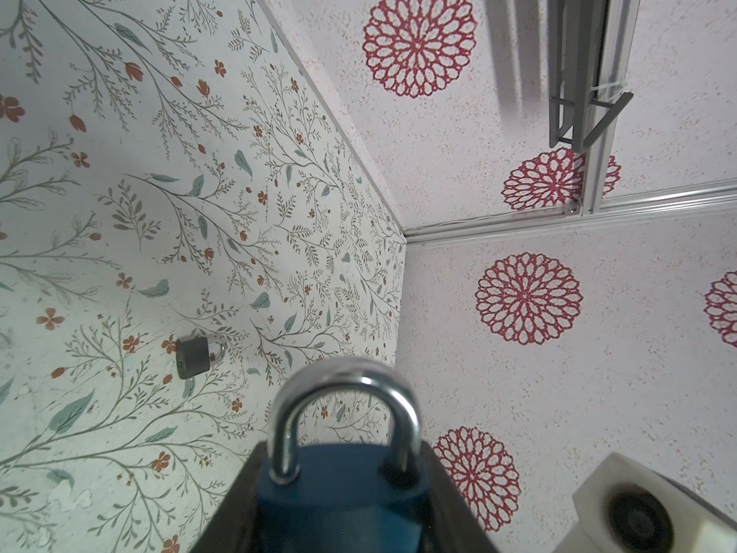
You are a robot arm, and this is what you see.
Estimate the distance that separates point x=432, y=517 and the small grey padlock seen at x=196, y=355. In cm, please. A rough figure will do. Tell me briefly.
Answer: About 29 cm, straight-line.
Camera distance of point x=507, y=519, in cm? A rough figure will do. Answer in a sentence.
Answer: I'd estimate 61 cm.
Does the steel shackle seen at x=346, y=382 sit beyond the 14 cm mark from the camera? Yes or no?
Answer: no
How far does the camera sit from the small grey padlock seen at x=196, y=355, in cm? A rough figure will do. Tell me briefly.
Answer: 30 cm from the camera.
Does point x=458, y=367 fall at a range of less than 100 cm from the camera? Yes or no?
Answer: yes
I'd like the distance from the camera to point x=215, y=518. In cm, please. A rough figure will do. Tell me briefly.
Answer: Around 6 cm.
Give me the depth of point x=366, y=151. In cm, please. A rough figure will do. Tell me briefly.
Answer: Roughly 70 cm.
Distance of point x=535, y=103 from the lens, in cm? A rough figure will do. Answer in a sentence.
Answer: The camera is 57 cm from point x=535, y=103.
